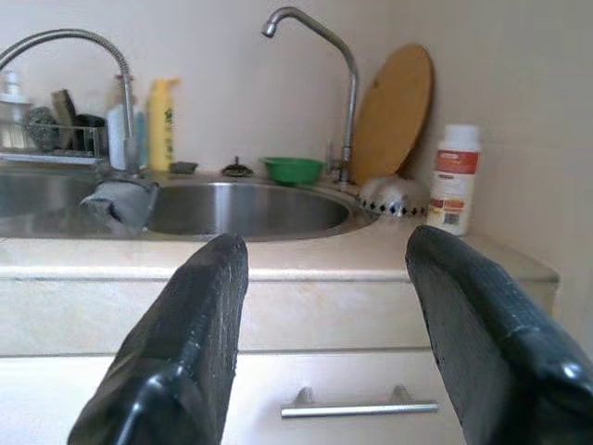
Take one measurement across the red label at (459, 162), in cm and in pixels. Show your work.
True span ~ 4.5 cm
Endpoints: (438, 161), (477, 163)
Apparent span = sqrt((477 - 438)**2 + (163 - 161)**2) = 39 px
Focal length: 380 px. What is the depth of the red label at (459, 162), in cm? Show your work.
Depth = focal length * true span / apparent span = 380 * 4.5 / 39 = 43.8 cm
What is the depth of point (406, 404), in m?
0.36
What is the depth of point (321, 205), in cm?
70.8
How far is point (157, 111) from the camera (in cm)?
79.3
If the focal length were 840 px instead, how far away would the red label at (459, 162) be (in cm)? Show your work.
Depth = focal length * true span / apparent span = 840 * 4.5 / 39 = 96.9 cm
